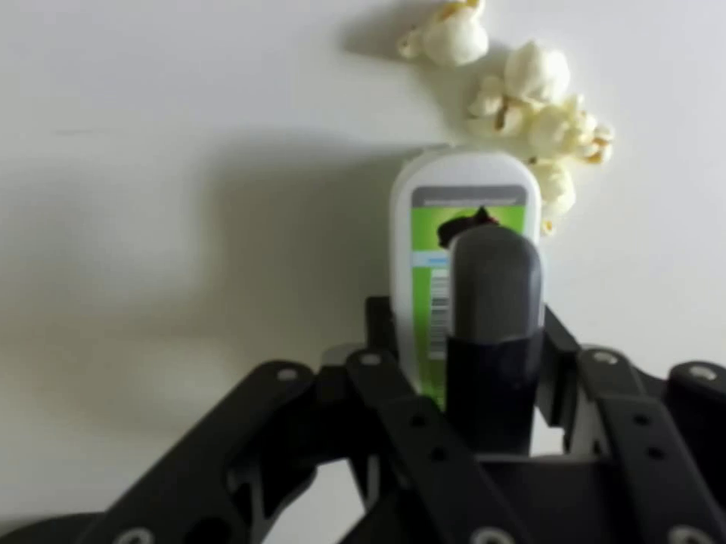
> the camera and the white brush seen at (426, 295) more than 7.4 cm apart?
Yes
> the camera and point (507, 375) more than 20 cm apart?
No
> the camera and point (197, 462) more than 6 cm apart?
Yes
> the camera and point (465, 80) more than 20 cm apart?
No
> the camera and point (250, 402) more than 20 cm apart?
No
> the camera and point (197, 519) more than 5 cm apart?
Yes
